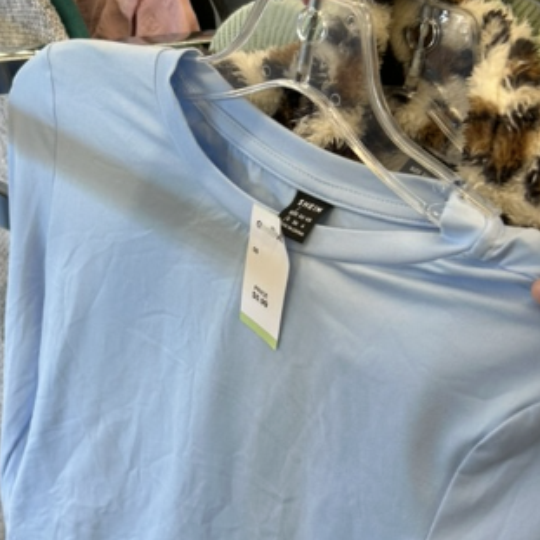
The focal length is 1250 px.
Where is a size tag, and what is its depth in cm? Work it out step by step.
Position in the image: (264, 276)
Opposite edges: (264, 209), (264, 341)
Apparent size = 341 - 209 = 132 px
True size: about 8.4 cm
Depth = focal length * true size / apparent size = 1250 * 8.4 / 132 = 79.5 cm
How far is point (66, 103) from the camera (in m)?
0.869
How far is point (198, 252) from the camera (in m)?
0.840
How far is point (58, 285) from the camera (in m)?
0.926
